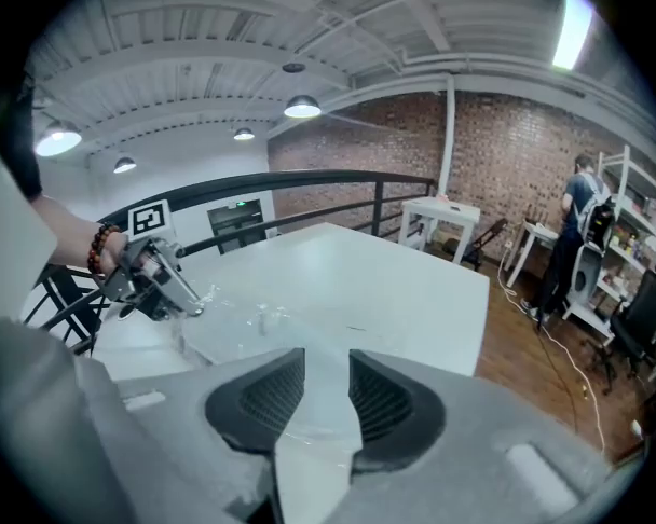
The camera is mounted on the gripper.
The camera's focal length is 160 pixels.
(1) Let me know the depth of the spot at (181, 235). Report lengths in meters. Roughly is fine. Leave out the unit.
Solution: 3.70
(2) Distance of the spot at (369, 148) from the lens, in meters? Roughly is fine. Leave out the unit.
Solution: 2.53
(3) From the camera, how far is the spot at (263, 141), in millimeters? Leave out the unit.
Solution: 4326
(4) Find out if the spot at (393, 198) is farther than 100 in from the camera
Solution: No.
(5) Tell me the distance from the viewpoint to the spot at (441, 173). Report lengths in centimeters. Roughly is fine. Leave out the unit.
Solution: 179
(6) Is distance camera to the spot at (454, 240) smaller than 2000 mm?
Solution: Yes.
